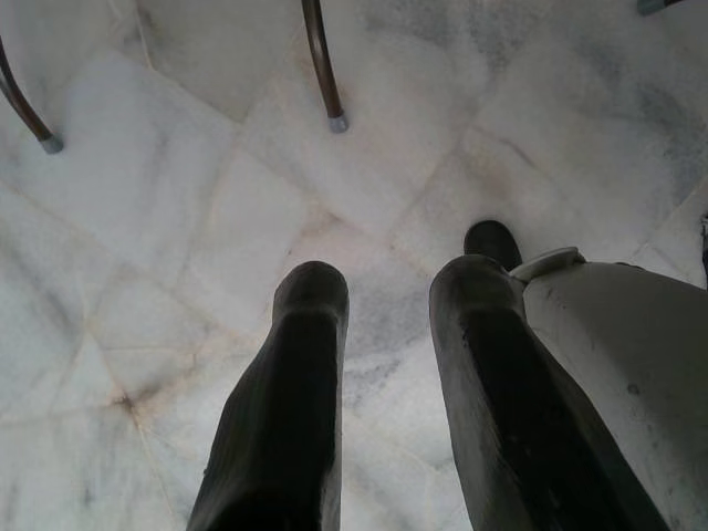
The camera sees the table leg at x=322, y=66 at a depth of 0.524 metres.
The 3D distance between the point at x=149, y=428 and the table leg at x=322, y=66 comes to 0.602 metres.
The point at x=516, y=131 is at a depth of 0.583 metres.
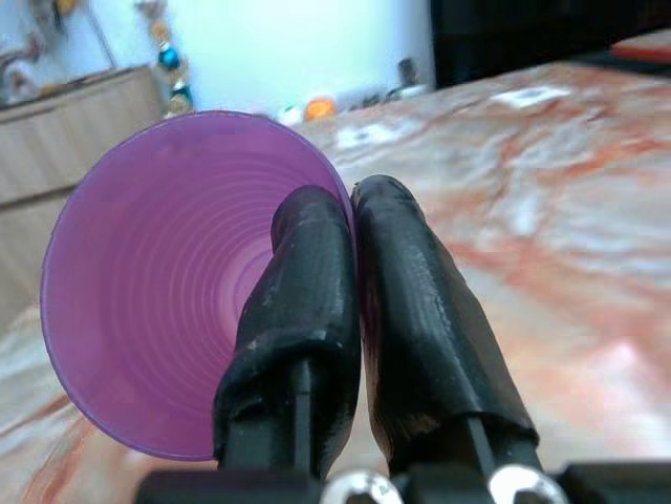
The camera sees the purple cup at x=157, y=285 at a depth of 0.123 metres.
The 3D distance between the point at x=365, y=145 and the purple cup at x=157, y=285 comes to 0.598 metres.
The point at x=269, y=123 is at a depth of 0.103 metres.
